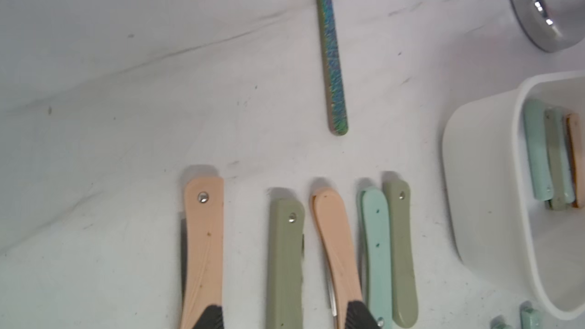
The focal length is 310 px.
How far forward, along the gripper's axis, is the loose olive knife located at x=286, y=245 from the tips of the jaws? 3.0 in along the approach axis.
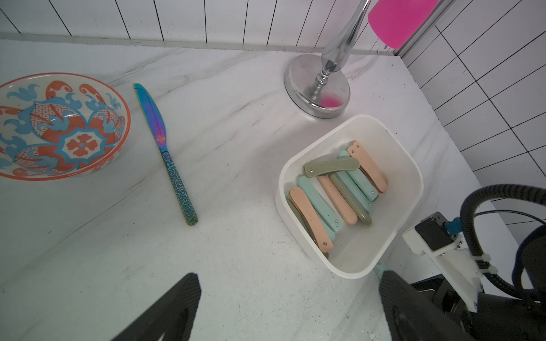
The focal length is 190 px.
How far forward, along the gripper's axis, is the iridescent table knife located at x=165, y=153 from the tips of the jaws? 7.2 in along the approach axis.
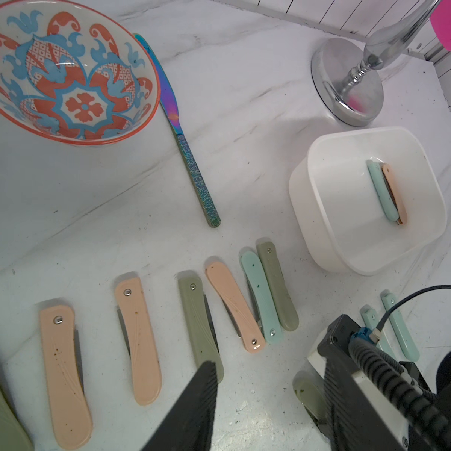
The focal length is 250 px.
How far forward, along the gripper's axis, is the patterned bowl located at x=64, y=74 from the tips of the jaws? 8.1 in along the approach axis.
